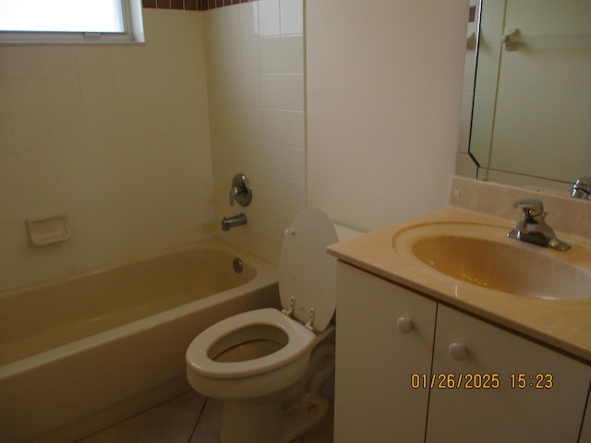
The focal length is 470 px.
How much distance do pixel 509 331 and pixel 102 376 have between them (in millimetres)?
1504

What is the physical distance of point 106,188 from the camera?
233 centimetres

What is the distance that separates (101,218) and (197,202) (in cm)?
54

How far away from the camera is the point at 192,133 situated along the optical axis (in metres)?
2.56

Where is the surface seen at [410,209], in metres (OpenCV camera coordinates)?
(0.40, -0.04, 1.63)

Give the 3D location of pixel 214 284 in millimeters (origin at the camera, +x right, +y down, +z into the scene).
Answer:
(-465, 364, 2680)

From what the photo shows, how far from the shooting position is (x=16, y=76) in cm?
199

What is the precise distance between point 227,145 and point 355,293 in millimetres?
1543

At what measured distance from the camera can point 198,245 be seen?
267cm

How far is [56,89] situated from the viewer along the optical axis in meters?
2.09

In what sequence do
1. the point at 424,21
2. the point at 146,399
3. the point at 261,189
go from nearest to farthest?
the point at 424,21 → the point at 146,399 → the point at 261,189

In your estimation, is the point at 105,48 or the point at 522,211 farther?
the point at 105,48

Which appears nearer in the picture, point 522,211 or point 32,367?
point 522,211

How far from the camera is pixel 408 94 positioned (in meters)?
1.54

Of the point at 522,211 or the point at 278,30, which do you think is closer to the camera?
the point at 522,211

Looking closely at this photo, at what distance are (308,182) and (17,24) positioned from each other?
58.2 inches

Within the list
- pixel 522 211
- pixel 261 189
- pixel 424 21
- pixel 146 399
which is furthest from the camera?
pixel 261 189

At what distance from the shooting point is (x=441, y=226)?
1354 mm

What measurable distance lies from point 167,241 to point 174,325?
79 centimetres

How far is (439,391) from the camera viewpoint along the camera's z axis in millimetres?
1036

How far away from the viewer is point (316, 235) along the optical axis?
170 centimetres

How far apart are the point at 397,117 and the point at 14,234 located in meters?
1.77

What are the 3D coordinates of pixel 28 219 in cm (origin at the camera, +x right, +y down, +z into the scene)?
(-122, -1, 213)
